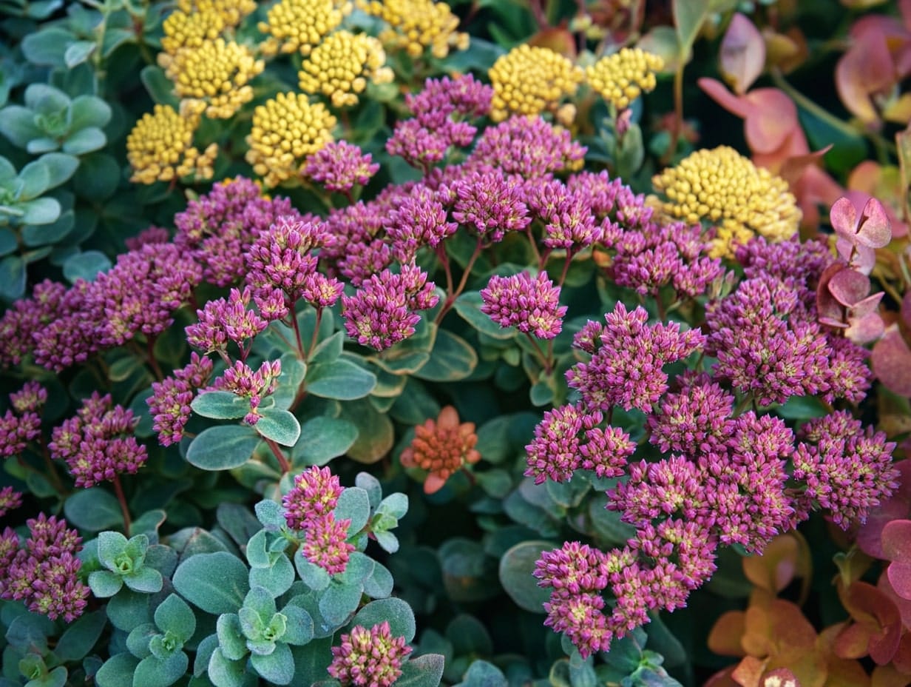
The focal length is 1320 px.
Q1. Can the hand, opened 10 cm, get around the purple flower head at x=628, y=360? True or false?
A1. true

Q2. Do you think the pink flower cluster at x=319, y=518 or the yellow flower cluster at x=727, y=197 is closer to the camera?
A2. the pink flower cluster

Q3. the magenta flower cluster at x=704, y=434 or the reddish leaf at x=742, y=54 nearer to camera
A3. the magenta flower cluster

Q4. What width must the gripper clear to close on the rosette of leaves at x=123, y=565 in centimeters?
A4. 2.8 cm

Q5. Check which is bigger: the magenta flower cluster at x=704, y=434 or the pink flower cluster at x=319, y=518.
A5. the magenta flower cluster

